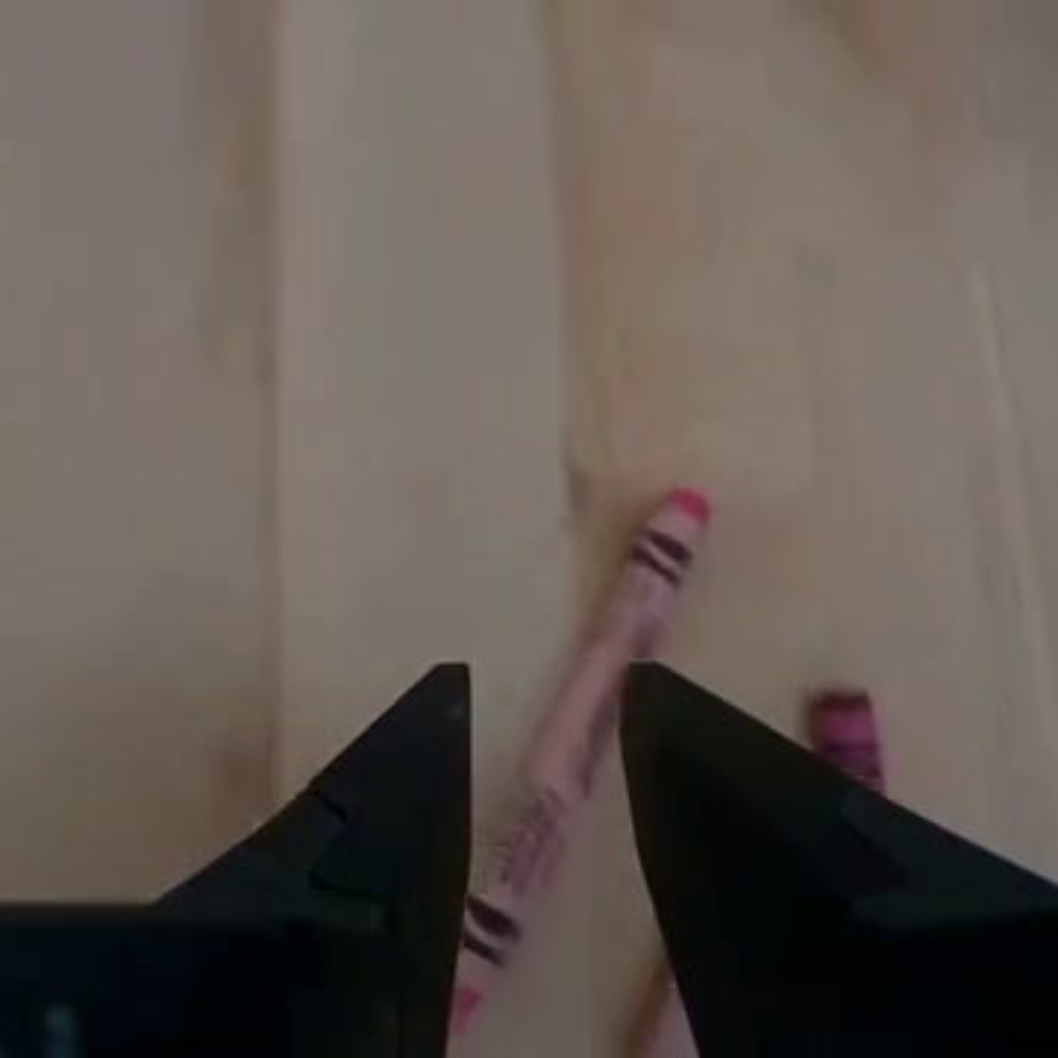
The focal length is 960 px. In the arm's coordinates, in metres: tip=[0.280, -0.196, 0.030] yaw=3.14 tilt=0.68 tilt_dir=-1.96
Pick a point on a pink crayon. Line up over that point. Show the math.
Pink crayon: pixel (592, 662)
Going straight down, the gripper lands at: (469, 726)
Error right in the picture: about 0.020 m
Error up in the picture: about 0.010 m
Picture right, in the arm's axes = (cos(yaw), sin(yaw)) = (cos(3.14), sin(3.14)) = (-1.000, 0.002)
Picture up, in the arm's axes = (-sin(yaw), cos(yaw)) = (-0.002, -1.000)
Move = error right * picture right + error up * picture up = 0.020 * (-1.000, 0.002) + 0.010 * (-0.002, -1.000) = (-0.020, -0.010) m
New position = tip + move = (0.280, -0.196) + (-0.020, -0.010) = (0.260, -0.206) m
Length of the move = sqrt((-0.020)^2 + (-0.010)^2) = 0.022 m
Already lined up (within 0.02 m)? 0.022 >= 0.02, so no
